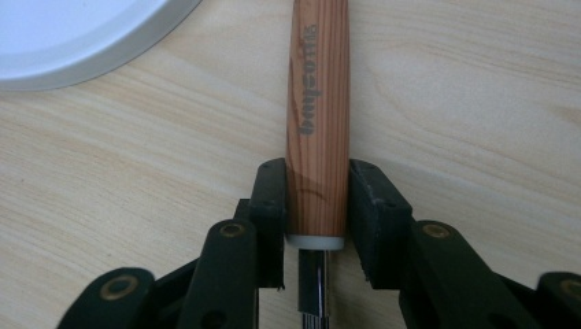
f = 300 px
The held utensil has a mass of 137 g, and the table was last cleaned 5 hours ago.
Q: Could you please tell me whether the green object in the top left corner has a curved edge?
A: It's curved, but white, not green.
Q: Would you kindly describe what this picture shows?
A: Black gripper jaws hold a utensil by its brown wooden handle over a pale wood-grain surface, with part of a rounded white object in the top left corner.
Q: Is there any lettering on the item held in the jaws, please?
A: Yes, there is.
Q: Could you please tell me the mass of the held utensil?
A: 137 g
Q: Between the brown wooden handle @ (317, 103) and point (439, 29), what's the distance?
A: Approximately 6.7 cm.
